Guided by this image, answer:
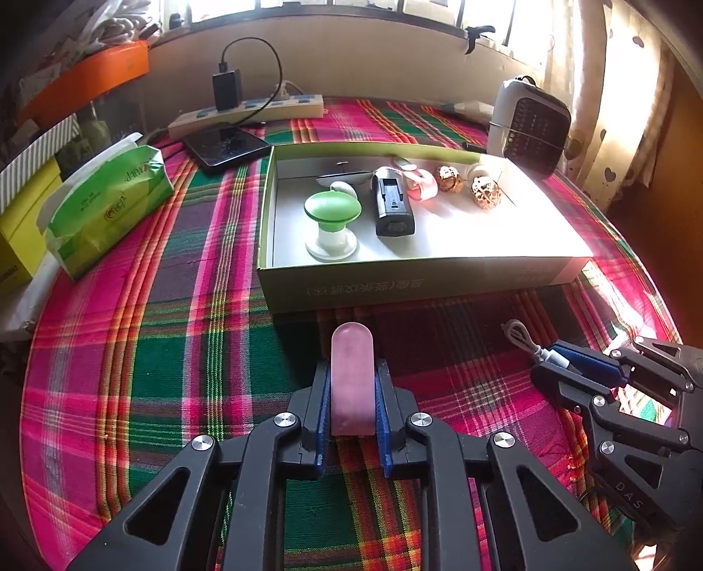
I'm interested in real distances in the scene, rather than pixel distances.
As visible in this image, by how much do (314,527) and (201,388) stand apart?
8.6cm

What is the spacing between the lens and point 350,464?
0.10 m

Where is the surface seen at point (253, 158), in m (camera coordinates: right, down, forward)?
(-0.104, -0.149, 0.247)

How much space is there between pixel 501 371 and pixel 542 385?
2.9cm

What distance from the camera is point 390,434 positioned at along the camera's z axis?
0.239ft

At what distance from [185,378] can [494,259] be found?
0.18 m

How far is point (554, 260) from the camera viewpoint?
0.14 metres

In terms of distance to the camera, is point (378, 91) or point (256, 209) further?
point (378, 91)

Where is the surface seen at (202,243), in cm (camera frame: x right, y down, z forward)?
(-10.9, -4.0, 17.3)

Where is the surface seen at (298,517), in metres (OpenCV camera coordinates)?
(-0.023, 0.094, 0.087)

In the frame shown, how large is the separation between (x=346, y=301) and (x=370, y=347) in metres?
0.04

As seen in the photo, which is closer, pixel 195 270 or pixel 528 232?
pixel 195 270

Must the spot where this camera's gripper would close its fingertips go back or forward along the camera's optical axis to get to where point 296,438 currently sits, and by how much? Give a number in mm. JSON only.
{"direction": "back", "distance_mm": 56}

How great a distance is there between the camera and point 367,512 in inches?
3.54

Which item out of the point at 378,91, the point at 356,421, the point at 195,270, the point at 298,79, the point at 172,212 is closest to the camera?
the point at 356,421

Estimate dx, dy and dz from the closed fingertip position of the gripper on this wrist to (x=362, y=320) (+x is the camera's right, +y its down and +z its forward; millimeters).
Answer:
(6, -23, 15)

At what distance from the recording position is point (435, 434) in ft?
0.23

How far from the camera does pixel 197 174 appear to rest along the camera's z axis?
231 mm

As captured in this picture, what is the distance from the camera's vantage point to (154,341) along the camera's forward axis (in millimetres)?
127

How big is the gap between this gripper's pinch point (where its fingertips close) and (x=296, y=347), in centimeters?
3.0

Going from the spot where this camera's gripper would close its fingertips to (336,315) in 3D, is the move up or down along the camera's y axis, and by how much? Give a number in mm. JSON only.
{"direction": "up", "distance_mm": 26}

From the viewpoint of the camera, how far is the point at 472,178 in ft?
0.74

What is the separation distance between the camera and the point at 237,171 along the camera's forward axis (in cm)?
23.1

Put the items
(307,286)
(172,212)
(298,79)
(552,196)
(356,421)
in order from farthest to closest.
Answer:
(298,79) > (552,196) > (172,212) > (307,286) > (356,421)

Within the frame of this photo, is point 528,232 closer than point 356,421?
No

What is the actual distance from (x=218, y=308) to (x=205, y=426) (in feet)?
0.22

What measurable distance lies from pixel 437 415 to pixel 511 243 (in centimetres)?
15.9
